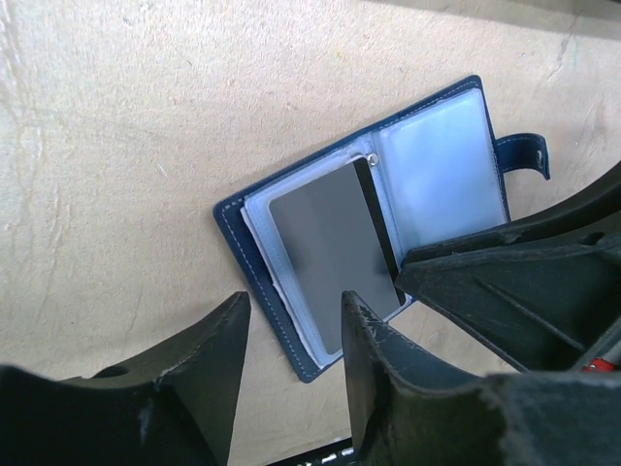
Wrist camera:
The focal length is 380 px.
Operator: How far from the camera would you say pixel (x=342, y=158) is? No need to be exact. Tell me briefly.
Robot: Pixel (x=342, y=158) appears at a camera distance of 17 centimetres.
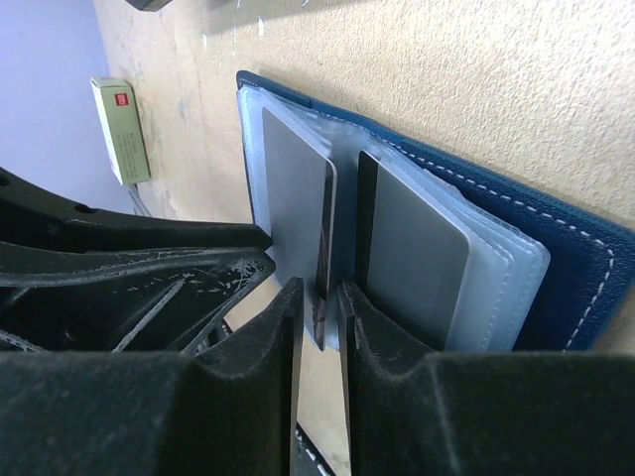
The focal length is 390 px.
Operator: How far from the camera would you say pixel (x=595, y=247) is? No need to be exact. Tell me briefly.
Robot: Pixel (x=595, y=247) appears at a camera distance of 7 centimetres.
